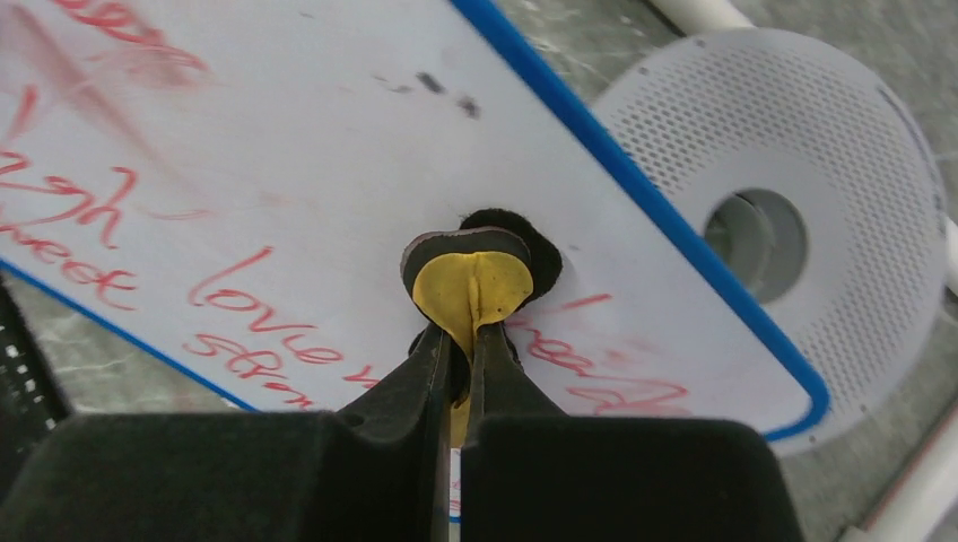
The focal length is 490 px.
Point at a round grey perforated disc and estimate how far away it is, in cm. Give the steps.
Pixel: (749, 113)
Endpoints: (710, 33), (898, 381)
Apparent span = √((898 - 710)² + (381 - 33)²) = 396 px
Actual span ≈ 18.8 cm
Depth = focal length × actual span / apparent span = 490 × 18.8 / 396 = 23.3 cm
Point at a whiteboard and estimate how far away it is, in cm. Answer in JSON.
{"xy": [247, 138], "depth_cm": 13.5}
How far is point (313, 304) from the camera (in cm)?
17.6
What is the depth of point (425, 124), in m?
0.126
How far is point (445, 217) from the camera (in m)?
0.142
